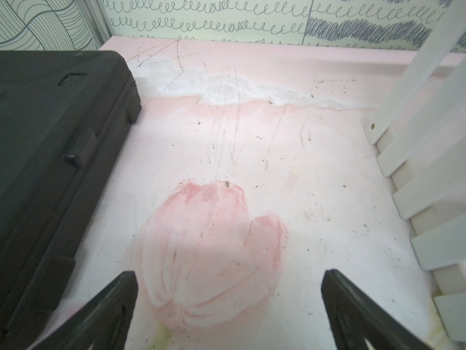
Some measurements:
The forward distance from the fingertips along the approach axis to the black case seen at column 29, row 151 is 0.05 m.
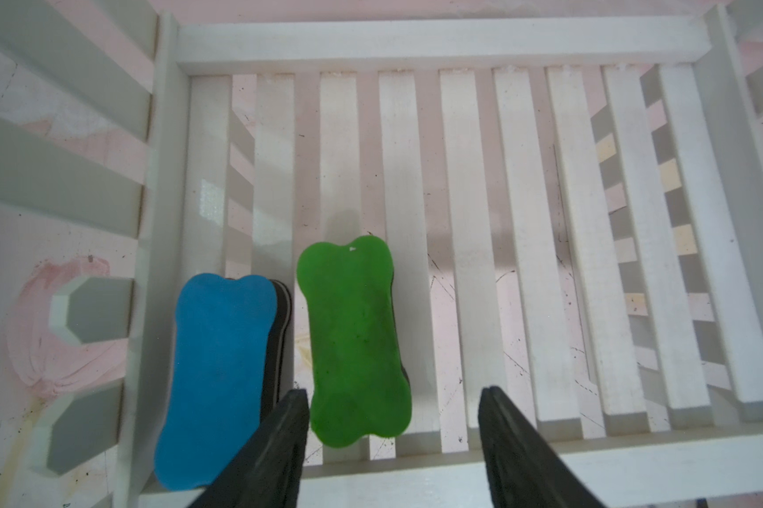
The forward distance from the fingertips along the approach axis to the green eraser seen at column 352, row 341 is 0.02 m.
